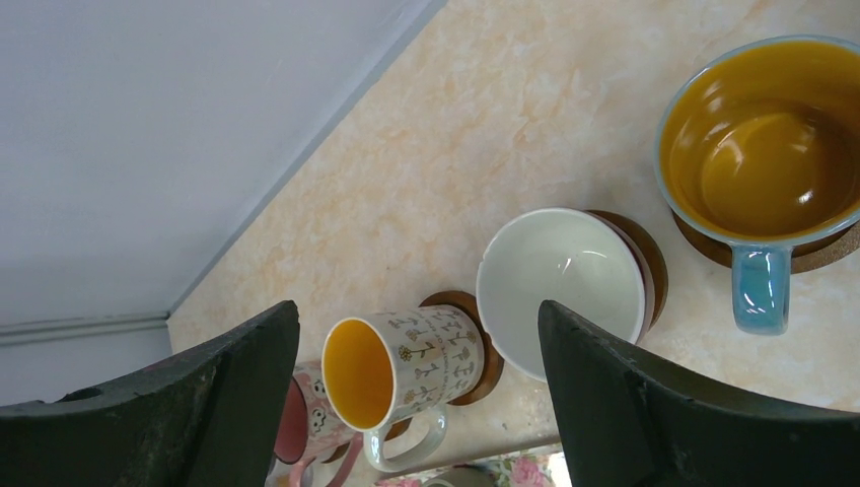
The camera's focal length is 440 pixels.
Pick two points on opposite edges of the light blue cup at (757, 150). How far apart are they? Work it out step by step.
Physical span ~ 12.9 cm
Endpoints: (757, 42), (757, 333)
Span in the image = 333 - 42 = 291 px
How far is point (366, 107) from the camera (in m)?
0.529
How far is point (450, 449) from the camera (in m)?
0.436
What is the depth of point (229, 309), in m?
0.745
